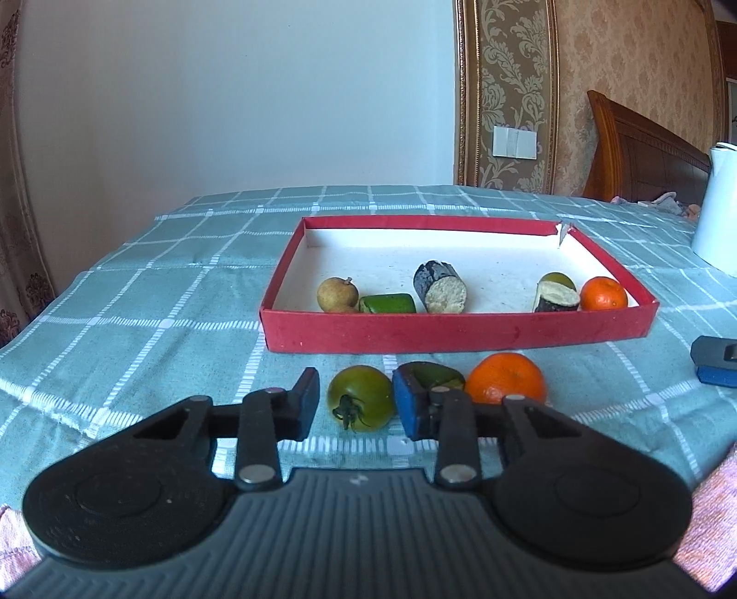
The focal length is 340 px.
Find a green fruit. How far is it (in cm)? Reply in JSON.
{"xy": [359, 394], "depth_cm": 15.7}
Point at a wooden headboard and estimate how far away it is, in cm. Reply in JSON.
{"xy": [635, 163], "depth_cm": 98.7}
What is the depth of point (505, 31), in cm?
70.8
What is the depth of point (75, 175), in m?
0.66
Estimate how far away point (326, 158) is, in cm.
84.4
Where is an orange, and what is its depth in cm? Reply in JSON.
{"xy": [505, 373], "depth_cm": 15.5}
